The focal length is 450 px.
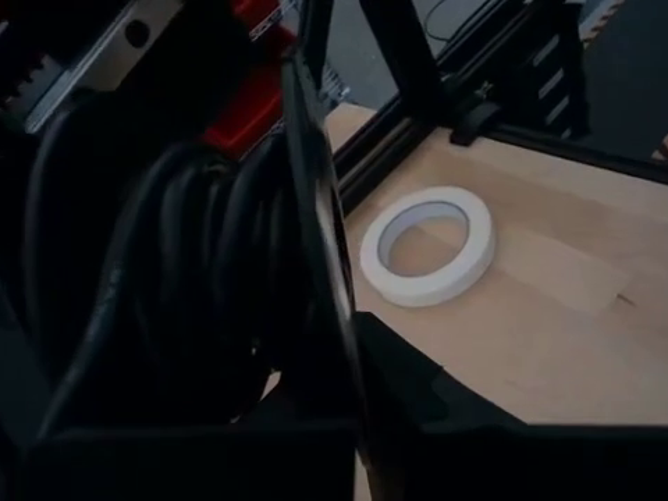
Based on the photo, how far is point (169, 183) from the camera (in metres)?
0.086

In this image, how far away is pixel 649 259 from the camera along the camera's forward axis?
0.965ft

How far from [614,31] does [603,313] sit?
1.703 meters

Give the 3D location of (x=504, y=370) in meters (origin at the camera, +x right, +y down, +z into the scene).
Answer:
(0.112, 0.079, 0.297)

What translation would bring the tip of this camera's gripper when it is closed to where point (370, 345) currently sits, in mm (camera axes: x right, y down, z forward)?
(1, -2, -24)

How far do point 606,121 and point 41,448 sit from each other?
157.9 centimetres

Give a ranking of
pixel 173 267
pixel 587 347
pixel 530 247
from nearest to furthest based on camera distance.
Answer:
pixel 173 267 < pixel 587 347 < pixel 530 247

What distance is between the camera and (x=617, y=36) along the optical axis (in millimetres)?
1544

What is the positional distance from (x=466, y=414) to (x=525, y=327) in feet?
0.896

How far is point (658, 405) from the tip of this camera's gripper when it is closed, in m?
0.226

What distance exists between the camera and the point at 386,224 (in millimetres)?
412

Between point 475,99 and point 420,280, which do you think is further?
point 475,99

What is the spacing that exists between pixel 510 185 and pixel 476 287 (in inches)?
4.11

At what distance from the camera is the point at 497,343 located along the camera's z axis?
1.021 ft

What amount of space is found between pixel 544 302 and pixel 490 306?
0.119ft

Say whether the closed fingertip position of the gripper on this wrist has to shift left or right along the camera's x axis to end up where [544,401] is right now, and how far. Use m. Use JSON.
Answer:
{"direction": "right", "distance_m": 0.121}

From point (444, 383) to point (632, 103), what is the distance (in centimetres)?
157.6

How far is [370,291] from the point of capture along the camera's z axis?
0.394 meters

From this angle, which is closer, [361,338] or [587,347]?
[361,338]

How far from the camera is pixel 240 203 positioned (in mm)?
86

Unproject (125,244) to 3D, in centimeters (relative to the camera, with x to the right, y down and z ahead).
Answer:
(-3.8, -0.1, 8.0)

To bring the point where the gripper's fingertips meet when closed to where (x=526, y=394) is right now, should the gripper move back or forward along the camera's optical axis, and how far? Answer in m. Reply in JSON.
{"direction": "forward", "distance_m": 0.172}

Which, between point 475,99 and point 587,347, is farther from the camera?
point 475,99

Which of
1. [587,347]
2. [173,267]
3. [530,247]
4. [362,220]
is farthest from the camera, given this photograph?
[362,220]

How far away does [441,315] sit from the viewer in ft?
1.133

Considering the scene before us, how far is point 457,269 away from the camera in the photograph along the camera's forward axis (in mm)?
344

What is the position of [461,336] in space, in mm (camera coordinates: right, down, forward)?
(92, 62, 328)
